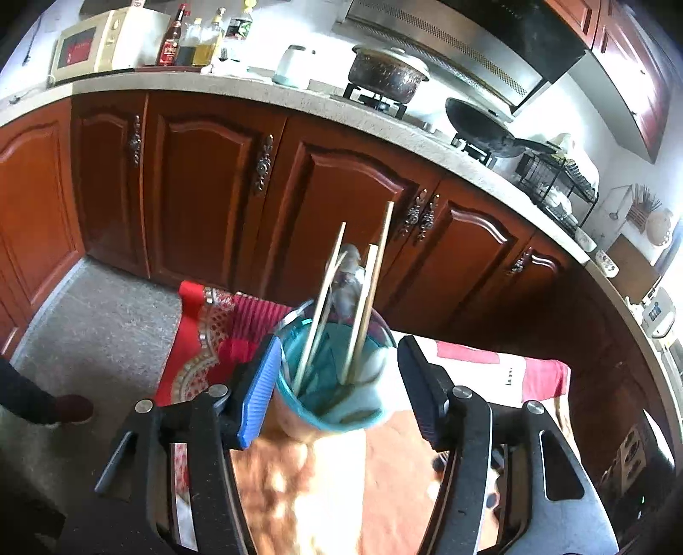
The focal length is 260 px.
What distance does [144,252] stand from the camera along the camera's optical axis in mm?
747

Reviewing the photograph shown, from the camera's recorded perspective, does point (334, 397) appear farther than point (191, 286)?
No

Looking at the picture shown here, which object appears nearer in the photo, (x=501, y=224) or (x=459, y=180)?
(x=459, y=180)

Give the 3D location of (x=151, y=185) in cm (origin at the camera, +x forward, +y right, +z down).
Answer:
(59.7, -54.8, -27.5)

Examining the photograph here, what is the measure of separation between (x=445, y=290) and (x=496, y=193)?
1.234ft

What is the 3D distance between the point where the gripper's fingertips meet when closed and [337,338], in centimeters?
12.8

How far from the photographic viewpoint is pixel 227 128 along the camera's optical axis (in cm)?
52.0

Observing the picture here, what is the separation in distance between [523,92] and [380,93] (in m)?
0.76

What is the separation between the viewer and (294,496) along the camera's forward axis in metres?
0.21

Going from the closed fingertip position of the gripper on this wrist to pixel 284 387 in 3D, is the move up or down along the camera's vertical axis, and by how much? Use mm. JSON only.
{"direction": "down", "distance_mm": 51}

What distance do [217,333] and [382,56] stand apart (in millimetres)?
773

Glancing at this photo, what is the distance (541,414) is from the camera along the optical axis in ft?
0.19

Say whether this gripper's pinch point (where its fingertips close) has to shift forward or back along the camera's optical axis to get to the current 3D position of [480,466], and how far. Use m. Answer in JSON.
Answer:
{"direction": "back", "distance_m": 0.086}

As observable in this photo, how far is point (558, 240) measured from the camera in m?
0.67

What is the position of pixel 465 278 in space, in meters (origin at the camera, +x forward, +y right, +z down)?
(0.814, 0.431, -0.001)

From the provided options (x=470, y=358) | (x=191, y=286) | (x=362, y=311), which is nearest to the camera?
(x=362, y=311)

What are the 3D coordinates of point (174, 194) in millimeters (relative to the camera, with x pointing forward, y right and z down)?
(626, -472, -246)

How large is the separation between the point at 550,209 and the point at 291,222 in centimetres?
122.4

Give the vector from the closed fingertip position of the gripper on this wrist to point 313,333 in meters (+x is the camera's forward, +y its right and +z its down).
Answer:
(0.110, -0.022, 0.016)

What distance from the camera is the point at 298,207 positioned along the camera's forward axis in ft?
2.19

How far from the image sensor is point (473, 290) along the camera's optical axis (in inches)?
33.44

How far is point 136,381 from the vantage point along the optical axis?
0.62 m

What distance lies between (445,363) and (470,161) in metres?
0.49

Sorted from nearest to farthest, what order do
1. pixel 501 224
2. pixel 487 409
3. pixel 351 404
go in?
pixel 487 409 → pixel 351 404 → pixel 501 224

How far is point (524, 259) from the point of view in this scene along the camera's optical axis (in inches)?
29.52

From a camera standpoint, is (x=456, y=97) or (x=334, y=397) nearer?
(x=334, y=397)

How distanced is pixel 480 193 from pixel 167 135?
2.800 ft
